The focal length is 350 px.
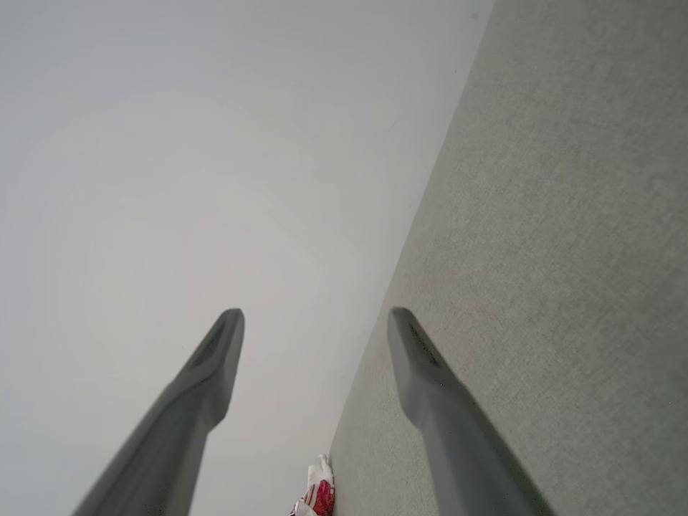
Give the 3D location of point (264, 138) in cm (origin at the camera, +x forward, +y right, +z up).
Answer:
(49.8, -11.5, 17.1)

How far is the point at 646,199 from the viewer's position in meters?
0.162

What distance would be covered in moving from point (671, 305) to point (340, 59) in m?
0.445

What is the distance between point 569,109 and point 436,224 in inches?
7.05

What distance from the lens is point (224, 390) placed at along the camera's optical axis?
85mm

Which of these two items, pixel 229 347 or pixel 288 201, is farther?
pixel 288 201

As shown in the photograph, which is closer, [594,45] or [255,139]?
[594,45]

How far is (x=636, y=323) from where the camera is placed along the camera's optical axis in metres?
0.162

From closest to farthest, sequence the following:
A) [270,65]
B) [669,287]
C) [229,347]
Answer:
1. [229,347]
2. [669,287]
3. [270,65]

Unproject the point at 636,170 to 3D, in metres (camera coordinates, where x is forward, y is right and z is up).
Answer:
(0.168, 0.130, 0.039)

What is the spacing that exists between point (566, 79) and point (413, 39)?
0.309m

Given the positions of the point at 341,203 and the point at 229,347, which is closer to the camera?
the point at 229,347

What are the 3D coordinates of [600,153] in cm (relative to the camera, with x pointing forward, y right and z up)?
(18.6, 12.7, 5.2)

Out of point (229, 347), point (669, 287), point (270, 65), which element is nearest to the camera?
point (229, 347)

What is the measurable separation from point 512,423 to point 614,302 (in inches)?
3.95

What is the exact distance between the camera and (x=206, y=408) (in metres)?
0.079

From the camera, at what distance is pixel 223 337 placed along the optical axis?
0.093m

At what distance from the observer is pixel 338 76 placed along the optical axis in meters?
0.477

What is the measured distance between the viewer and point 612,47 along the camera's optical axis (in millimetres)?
185

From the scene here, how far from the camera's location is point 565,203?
20.3 cm

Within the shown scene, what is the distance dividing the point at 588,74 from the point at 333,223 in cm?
39.3

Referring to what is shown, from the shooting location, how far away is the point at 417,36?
1.517 ft

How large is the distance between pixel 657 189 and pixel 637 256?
0.029 m
